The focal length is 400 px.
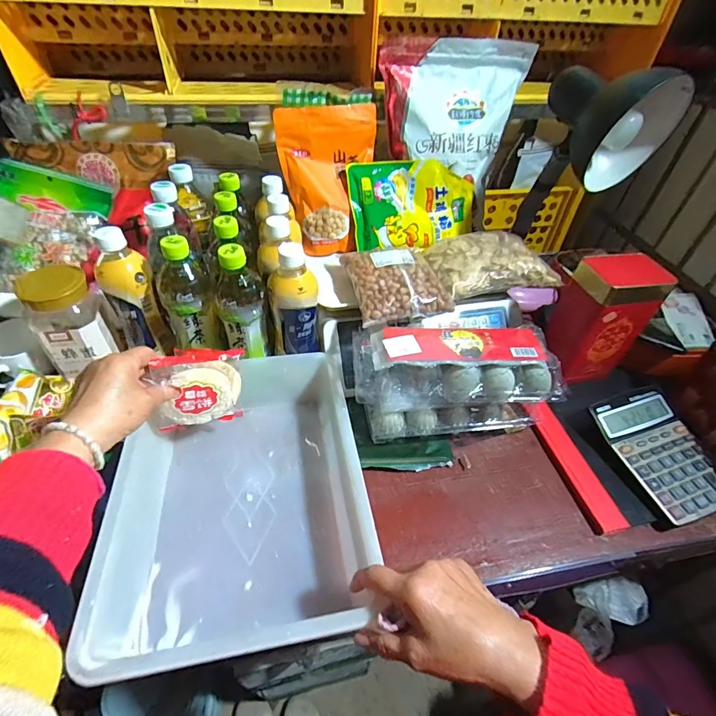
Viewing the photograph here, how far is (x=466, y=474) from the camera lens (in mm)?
515

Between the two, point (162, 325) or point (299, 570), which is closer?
point (299, 570)

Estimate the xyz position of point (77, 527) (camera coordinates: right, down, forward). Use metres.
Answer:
(-0.206, 0.125, 0.296)

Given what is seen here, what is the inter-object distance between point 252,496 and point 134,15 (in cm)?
73.5

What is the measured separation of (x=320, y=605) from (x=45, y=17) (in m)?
0.884

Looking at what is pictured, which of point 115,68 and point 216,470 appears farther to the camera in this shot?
point 115,68

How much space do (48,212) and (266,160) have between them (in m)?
0.369

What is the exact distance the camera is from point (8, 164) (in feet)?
1.996

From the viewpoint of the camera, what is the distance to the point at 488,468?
20.60 inches

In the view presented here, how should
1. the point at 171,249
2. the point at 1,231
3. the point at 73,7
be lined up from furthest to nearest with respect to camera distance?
the point at 73,7 → the point at 1,231 → the point at 171,249

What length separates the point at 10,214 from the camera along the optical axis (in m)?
0.544

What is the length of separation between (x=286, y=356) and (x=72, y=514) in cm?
30.9

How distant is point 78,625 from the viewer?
1.016ft

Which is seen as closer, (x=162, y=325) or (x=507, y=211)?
(x=162, y=325)

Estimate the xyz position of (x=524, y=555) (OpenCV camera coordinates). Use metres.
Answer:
(0.189, 0.224, 0.456)

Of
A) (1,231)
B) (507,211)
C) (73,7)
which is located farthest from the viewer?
(507,211)

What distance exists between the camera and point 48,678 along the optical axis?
0.242 metres

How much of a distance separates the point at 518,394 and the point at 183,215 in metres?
0.524

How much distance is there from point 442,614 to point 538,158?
0.834 metres

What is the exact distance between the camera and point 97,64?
2.386 feet

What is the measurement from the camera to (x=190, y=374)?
43.5cm

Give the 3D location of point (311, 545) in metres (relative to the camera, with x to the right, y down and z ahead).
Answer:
(-0.050, 0.202, 0.433)

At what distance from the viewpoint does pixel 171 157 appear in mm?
623
